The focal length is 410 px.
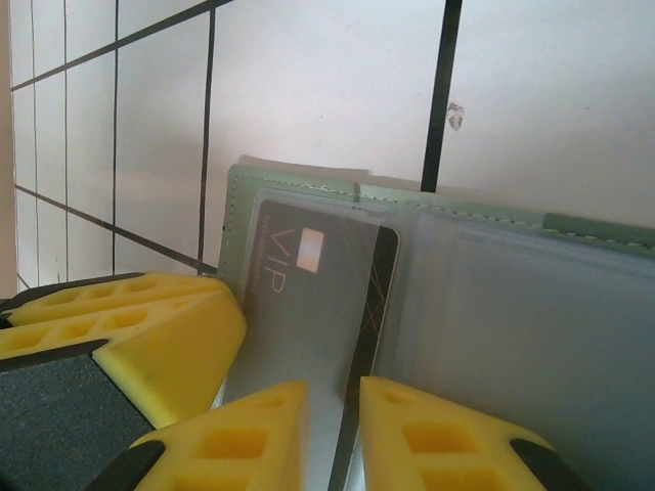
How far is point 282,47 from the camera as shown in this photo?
0.401ft

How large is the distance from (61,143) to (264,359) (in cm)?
27.0

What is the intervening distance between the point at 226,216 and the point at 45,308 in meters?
0.06

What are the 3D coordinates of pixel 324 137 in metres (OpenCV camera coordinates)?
(-0.001, -0.031, 0.112)

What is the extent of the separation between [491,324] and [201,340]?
0.240ft

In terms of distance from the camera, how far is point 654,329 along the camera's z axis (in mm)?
64

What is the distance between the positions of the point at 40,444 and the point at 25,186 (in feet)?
1.34

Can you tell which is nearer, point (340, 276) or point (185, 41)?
point (340, 276)

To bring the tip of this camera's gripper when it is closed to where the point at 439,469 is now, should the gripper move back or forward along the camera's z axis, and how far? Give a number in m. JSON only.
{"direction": "back", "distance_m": 0.036}

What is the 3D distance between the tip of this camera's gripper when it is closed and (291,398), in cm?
1.8

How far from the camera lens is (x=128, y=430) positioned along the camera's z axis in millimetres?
95

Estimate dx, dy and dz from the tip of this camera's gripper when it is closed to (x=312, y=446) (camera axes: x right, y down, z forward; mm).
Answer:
(-6, 21, 21)

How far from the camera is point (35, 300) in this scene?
0.12 metres

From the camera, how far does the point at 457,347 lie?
0.09m

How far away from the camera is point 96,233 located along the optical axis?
10.00 inches

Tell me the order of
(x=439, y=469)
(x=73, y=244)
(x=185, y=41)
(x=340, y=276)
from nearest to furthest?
(x=439, y=469) < (x=340, y=276) < (x=185, y=41) < (x=73, y=244)

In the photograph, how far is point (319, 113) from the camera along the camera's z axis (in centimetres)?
11.3

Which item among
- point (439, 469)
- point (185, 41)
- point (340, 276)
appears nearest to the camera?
point (439, 469)

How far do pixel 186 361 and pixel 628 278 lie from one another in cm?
9.7

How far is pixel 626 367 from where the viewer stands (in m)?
0.07

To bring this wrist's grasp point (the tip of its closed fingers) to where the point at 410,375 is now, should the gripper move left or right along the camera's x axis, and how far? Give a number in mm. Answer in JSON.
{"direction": "right", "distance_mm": 17}

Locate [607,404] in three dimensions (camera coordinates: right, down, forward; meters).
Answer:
(0.048, 0.026, 0.068)

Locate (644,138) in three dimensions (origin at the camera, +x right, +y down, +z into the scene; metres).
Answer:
(0.051, -0.018, 0.064)

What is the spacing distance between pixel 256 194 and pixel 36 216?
343 millimetres

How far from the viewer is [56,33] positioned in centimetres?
29.3

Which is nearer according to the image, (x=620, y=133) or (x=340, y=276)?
(x=620, y=133)
